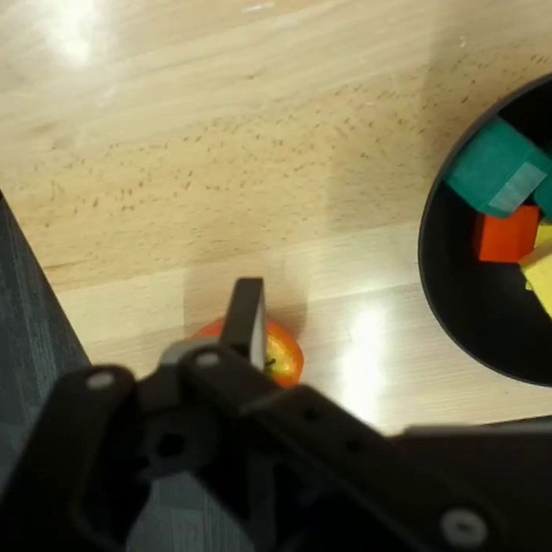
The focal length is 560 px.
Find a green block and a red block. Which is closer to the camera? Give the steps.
Green block: pixel (499, 169), depth ≈ 25.3 cm
Red block: pixel (506, 234), depth ≈ 30.0 cm
Comparison: 25.3 < 30.0
Closer: green block
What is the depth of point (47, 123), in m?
0.332
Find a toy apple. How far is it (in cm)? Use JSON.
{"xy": [284, 355], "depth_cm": 34.6}
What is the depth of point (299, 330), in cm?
38.3
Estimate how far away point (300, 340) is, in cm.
38.6
